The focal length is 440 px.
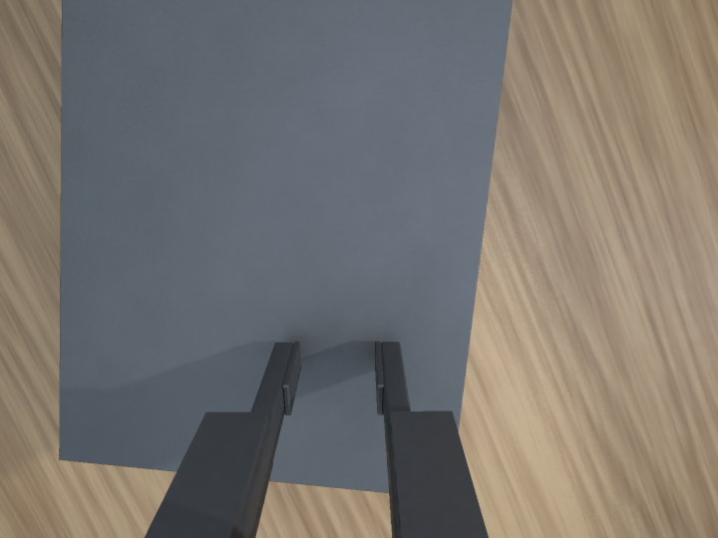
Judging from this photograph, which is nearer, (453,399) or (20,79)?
(453,399)

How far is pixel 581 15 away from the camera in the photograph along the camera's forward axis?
19.8 cm

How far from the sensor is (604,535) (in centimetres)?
22.9

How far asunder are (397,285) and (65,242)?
0.133 m

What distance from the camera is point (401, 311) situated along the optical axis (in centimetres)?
17.3

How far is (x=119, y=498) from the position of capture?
23.3cm

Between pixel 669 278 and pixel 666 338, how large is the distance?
0.030m

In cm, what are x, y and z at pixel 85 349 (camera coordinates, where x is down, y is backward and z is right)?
(3.3, -17.8, -11.2)

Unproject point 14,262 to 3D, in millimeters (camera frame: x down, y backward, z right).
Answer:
(-3, -219, -173)

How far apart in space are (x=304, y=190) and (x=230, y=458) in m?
0.098

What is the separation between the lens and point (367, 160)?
0.166 meters

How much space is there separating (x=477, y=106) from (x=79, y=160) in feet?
0.505

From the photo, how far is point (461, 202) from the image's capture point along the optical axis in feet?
0.548

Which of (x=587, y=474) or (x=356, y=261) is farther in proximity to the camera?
(x=587, y=474)

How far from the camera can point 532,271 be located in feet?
0.698

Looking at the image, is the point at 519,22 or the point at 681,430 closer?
the point at 519,22

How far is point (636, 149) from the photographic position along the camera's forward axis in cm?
20.5
